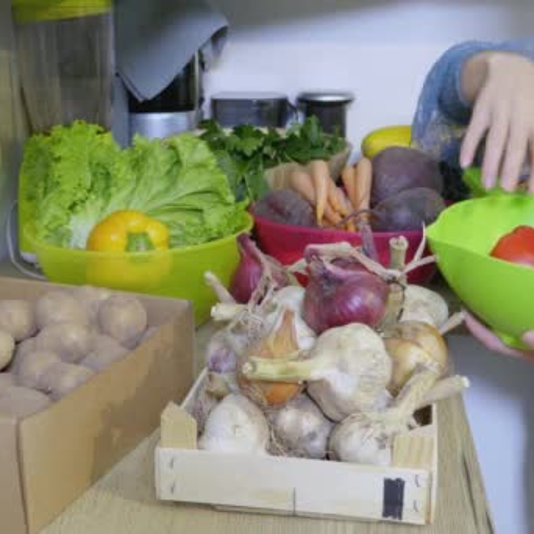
Please estimate how far the red bell pepper seen at column 533, row 250 lies from the red plastic bowl seen at column 306, row 236.
Answer: 0.37 m.
Please estimate how far the fresh parsley seen at column 266, row 152 lies from the spot at column 289, row 422.
Answer: 0.83 m.
Please estimate how far the spot at column 200, row 255 lies from the spot at column 44, row 384.
Answer: 0.37 m.
Determine whether the spot at column 44, row 384 is positioned farther from the camera than the fresh parsley. Answer yes or no.
Answer: No.
What's the depth to the red plastic bowl seen at column 306, row 236?
Answer: 1.69 m.
What depth would a depth sensor at the camera report for the red bell pepper seen at column 533, row 250?
Answer: 1.40 m.
From this vantage point, how far off is the spot at column 200, row 255?
Answer: 1.59 m.
Along the viewing direction, how far away is the spot at column 289, row 422?
Answer: 1.21 m.
